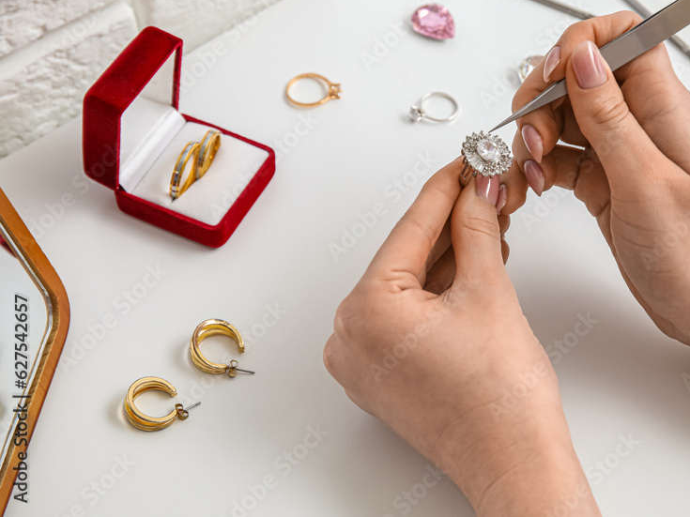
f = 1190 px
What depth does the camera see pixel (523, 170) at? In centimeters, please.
The camera is 46.0 centimeters from pixel (523, 170).
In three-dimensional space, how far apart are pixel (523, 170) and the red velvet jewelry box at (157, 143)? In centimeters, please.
approx 14.7 centimeters
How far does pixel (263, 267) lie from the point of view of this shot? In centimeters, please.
46.3 centimeters or so.
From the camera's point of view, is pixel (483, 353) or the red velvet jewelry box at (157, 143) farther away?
I think the red velvet jewelry box at (157, 143).
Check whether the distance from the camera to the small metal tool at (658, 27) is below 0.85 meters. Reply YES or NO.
YES
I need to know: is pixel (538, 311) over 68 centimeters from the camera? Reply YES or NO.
NO
